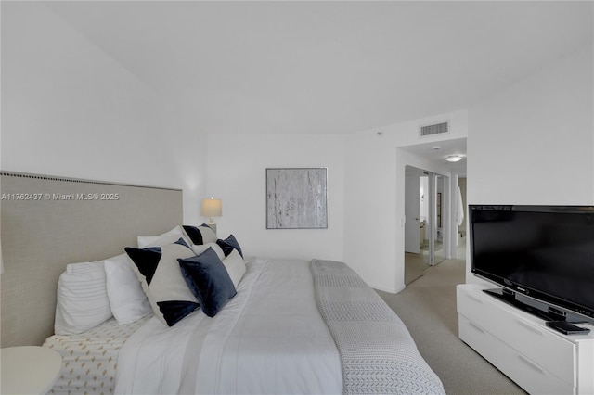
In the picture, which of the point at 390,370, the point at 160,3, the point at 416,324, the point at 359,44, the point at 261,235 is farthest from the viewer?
the point at 261,235

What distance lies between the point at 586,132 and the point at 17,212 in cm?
366

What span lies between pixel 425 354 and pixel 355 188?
2357 millimetres

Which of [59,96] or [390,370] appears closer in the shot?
[390,370]

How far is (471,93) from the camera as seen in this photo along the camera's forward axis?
2.43m

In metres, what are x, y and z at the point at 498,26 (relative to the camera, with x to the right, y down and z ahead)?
(1.32, -1.12, 1.51)

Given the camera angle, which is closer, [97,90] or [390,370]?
[390,370]

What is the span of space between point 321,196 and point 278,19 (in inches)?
108

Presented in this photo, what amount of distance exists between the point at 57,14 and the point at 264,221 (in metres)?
3.06

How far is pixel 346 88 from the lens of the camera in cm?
234

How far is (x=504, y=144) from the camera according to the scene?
2348 mm

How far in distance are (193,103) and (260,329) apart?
2.51 metres

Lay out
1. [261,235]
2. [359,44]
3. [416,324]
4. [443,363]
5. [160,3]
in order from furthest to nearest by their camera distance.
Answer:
[261,235]
[416,324]
[443,363]
[359,44]
[160,3]

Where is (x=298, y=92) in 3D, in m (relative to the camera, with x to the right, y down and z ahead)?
(0.01, -1.10, 2.41)

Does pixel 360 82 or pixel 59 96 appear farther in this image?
pixel 360 82

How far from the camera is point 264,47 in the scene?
172cm

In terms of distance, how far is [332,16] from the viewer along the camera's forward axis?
1432 mm

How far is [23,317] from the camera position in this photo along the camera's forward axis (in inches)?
47.3

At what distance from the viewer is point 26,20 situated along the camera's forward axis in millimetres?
1268

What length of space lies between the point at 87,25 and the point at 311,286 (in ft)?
8.05

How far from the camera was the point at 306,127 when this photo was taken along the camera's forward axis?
3561mm

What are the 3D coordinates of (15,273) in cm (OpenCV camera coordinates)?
(-142, 38, 117)

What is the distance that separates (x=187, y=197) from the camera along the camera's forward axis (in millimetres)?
3094
